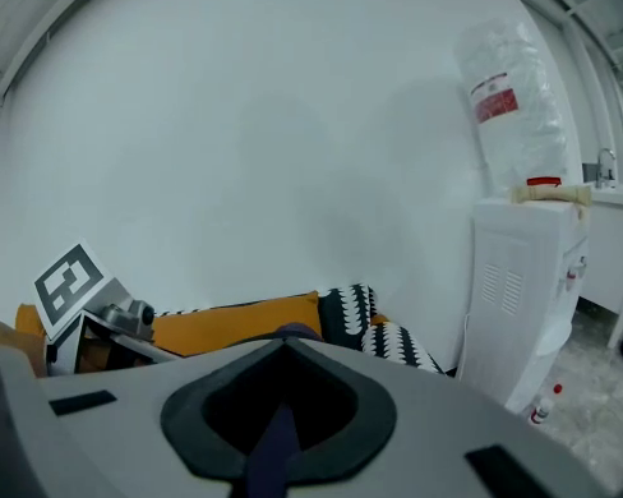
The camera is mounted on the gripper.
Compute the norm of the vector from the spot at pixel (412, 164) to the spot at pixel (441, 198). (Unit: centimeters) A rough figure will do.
14
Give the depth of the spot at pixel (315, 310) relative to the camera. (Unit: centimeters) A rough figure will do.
47
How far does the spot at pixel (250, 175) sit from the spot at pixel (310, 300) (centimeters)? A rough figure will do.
38
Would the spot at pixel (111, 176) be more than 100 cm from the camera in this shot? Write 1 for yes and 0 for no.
0
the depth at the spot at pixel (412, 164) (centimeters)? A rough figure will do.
52
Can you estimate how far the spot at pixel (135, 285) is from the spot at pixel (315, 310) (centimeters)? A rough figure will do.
67
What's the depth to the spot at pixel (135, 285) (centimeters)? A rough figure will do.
55
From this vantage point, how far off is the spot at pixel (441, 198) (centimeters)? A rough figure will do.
55
